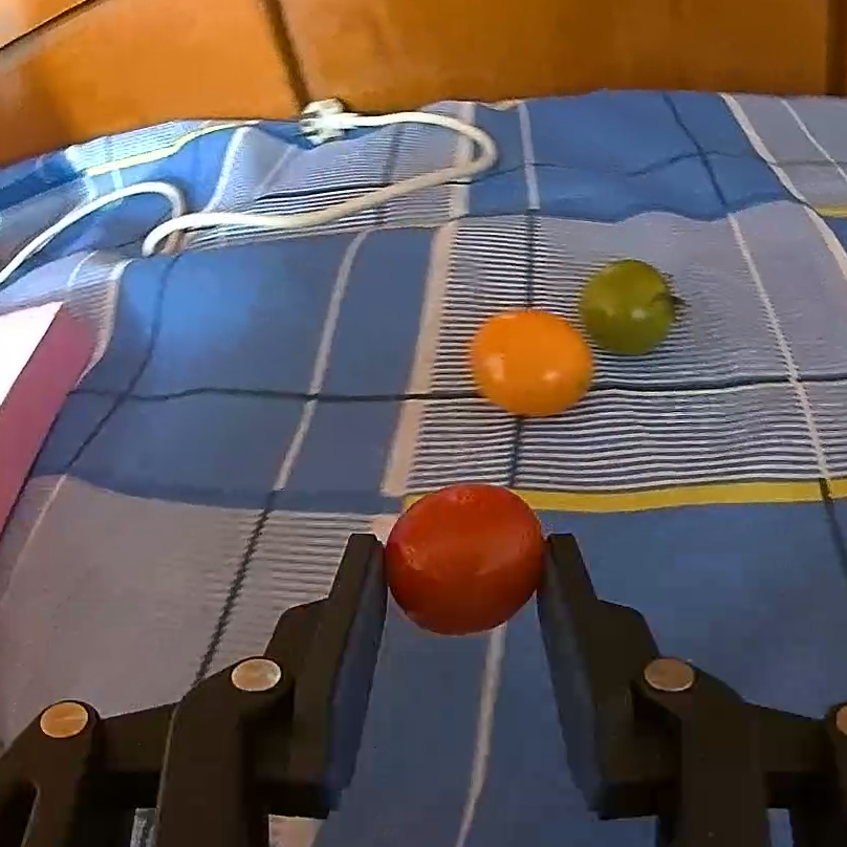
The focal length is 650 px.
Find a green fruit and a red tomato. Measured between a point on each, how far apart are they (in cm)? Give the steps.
Green fruit: pixel (627, 304), depth ≈ 20.9 cm
Red tomato: pixel (464, 559), depth ≈ 10.9 cm
Gap in the image plane ≈ 7.8 cm
Depth gap = 20.9 - 10.9 = 10.0 cm
Straight-line distance = √(gap in the image plane² + depth gap²) = √(7.8² + 10.0²) = 12.7 cm
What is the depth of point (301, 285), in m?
0.272
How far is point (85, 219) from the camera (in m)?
0.417
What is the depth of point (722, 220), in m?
0.269
